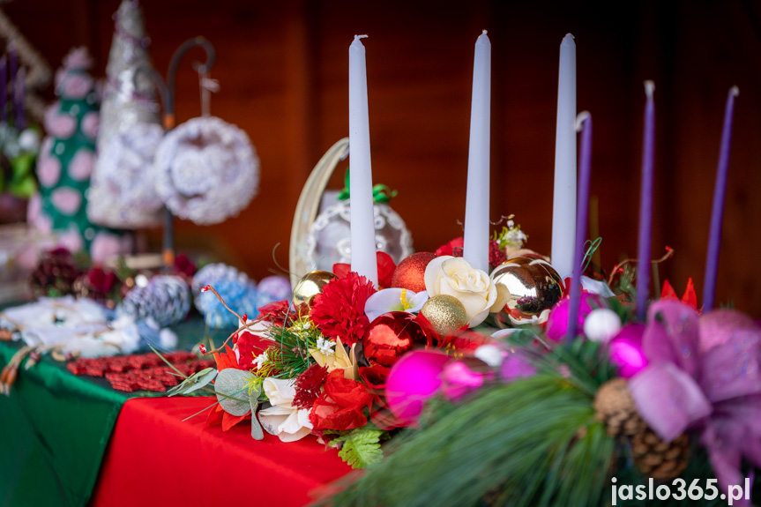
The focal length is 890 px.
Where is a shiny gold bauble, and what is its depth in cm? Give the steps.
Position in the image: (528, 284)
Edges: (494, 269), (561, 297)
Size in pixels = sqrt((561 - 494)^2 + (297 - 269)^2) = 73 px
True size: about 5.8 cm
Depth = focal length * true size / size in pixels = 890 * 5.8 / 73 = 70.7 cm
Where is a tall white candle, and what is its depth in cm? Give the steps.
Position in the image: (360, 166)
Edges: (354, 35), (376, 286)
Size in pixels = sqrt((376 - 354)^2 + (286 - 35)^2) = 252 px
True size: about 20.8 cm
Depth = focal length * true size / size in pixels = 890 * 20.8 / 252 = 73.5 cm
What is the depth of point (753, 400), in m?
0.535
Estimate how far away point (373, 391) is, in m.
0.661
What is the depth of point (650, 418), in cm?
51.2
